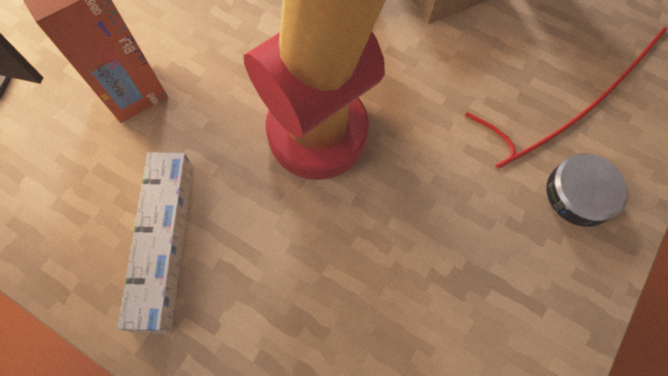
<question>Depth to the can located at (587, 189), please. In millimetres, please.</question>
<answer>570 millimeters</answer>
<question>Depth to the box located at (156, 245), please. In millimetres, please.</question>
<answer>538 millimeters</answer>
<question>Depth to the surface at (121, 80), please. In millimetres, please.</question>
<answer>576 millimeters</answer>
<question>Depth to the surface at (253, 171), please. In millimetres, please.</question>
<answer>613 millimeters</answer>
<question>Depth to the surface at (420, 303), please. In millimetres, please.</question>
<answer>558 millimeters</answer>
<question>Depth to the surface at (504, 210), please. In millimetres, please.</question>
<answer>598 millimeters</answer>
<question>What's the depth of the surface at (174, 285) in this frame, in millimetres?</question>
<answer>550 millimeters</answer>
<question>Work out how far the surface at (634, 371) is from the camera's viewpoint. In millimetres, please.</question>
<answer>1382 millimeters</answer>
